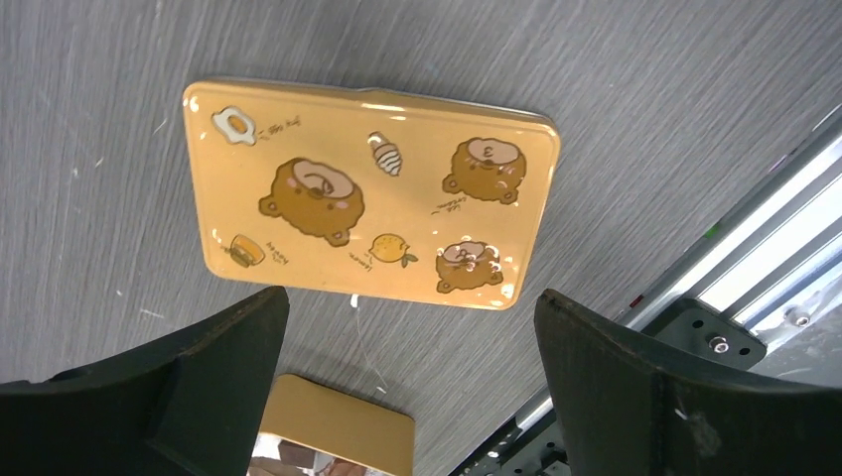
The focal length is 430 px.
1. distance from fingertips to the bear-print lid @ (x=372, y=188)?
9.4 cm
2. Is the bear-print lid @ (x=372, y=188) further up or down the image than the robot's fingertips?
up
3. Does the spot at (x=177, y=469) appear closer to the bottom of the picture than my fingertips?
yes
